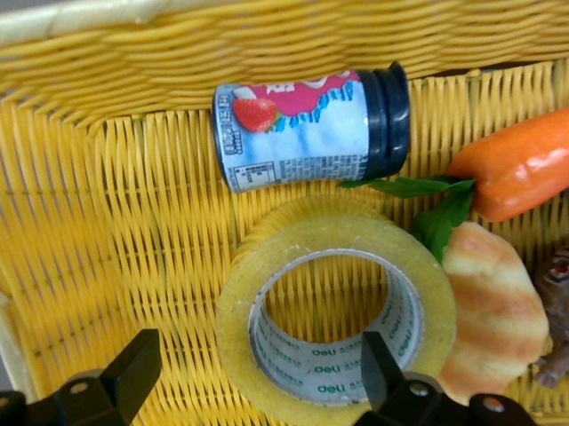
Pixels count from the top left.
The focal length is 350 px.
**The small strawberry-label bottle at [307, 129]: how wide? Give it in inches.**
I'd estimate 1.6 in.

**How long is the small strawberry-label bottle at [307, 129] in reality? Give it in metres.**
Roughly 0.078 m at its longest.

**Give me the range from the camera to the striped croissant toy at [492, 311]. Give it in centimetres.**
About 17.4 cm.

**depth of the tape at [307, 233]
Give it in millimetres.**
Looks like 150 mm.

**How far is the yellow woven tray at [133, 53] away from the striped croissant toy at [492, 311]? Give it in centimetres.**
Just about 20.4 cm.

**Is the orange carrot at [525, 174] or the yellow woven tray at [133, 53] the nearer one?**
The yellow woven tray is closer to the camera.

